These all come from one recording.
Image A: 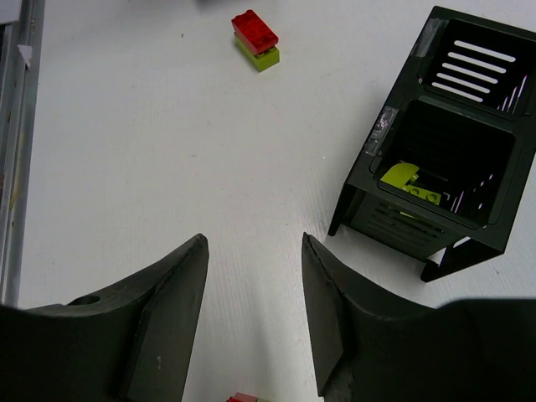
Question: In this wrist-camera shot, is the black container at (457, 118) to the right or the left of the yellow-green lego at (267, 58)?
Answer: right

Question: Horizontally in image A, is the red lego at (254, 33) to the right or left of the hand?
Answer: left

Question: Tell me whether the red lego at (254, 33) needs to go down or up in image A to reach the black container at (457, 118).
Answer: down

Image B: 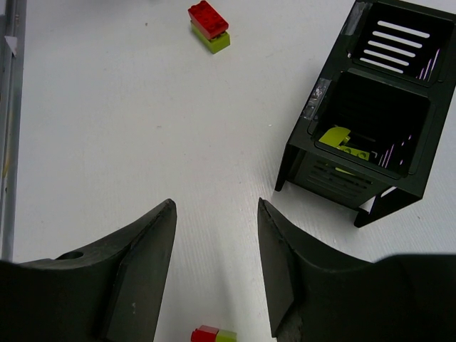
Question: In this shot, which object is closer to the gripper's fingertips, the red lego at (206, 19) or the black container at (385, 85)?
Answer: black container

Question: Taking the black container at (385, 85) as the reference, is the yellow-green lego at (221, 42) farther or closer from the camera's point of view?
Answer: farther

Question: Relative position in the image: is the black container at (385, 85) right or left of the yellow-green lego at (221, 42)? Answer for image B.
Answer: right

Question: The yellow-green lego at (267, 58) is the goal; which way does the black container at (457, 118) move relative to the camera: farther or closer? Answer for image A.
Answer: farther

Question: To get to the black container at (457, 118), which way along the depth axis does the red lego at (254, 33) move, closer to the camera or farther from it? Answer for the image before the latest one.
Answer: closer

